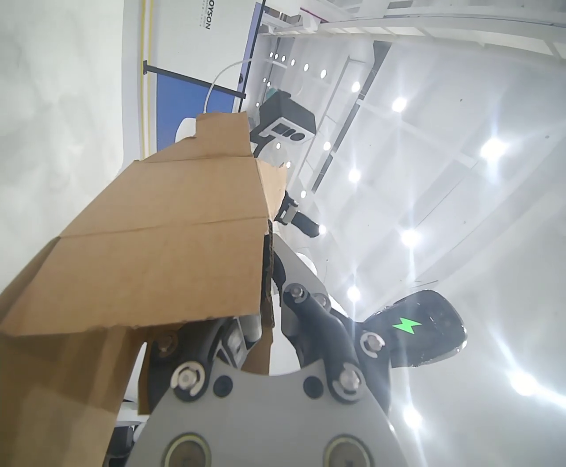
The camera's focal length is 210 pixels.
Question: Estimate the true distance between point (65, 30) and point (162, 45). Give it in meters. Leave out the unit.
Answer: 2.836

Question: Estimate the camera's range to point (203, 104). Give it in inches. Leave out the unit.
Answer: 105.2

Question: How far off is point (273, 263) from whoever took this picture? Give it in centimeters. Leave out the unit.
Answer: 11.0

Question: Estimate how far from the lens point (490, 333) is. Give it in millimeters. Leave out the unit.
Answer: 3063

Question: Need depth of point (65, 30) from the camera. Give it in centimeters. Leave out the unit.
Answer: 24.2

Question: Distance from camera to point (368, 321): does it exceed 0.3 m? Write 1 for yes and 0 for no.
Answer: 1

